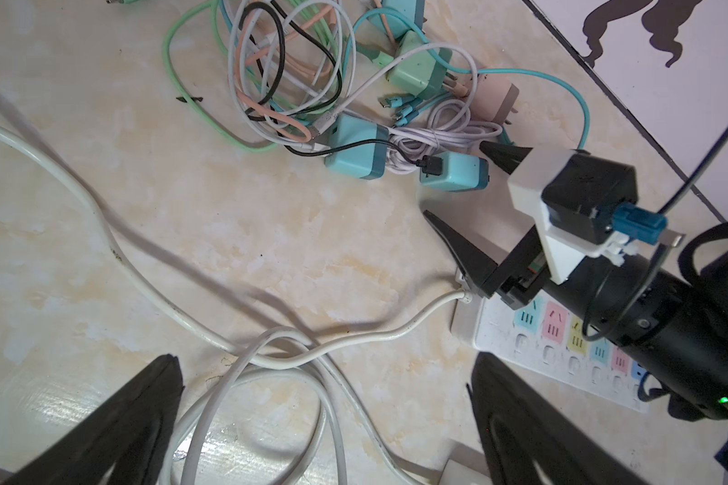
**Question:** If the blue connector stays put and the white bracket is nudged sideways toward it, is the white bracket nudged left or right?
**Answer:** right

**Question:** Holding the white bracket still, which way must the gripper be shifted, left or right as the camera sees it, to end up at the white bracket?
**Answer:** right

